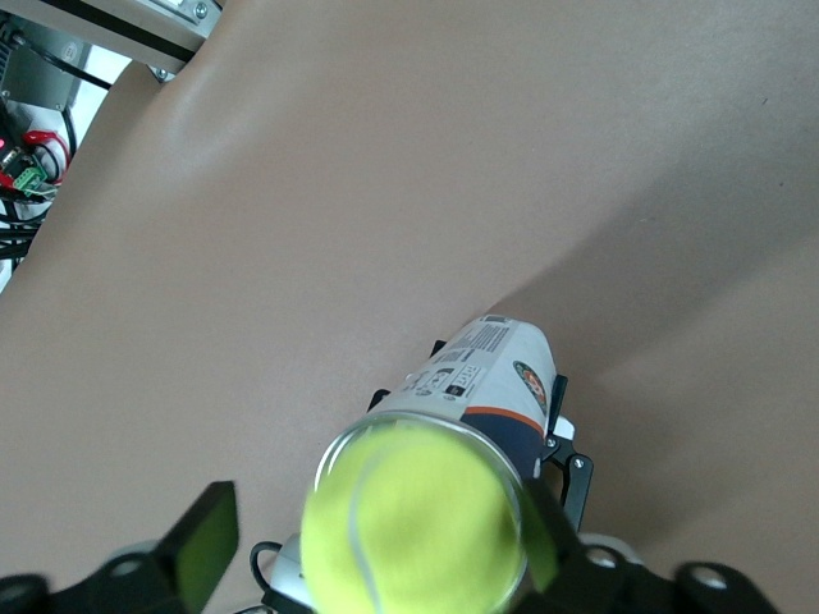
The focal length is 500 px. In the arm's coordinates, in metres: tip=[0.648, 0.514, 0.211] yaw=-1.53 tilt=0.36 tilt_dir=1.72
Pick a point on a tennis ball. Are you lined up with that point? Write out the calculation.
Tennis ball: at (411, 525)
Spot straight below the gripper: (379, 489)
Error right in the image: about 0.019 m
Error up in the image: about 0.003 m
Image right, in the arm's axes = (cos(yaw), sin(yaw)) = (cos(-1.53), sin(-1.53)) = (0.041, -0.999)
Image up, in the arm's axes = (-sin(yaw), cos(yaw)) = (0.999, 0.041)
Move = error right * image right + error up * image up = 0.019 * (0.041, -0.999) + 0.003 * (0.999, 0.041) = (0.004, -0.019) m
New position = tip + move = (0.648, 0.514) + (0.004, -0.019) = (0.652, 0.495) m
Distance to move = sqrt(0.004^2 + (-0.019)^2) = 0.019 m
Lined up (within 0.02 m)? 0.019 < 0.02, so yes
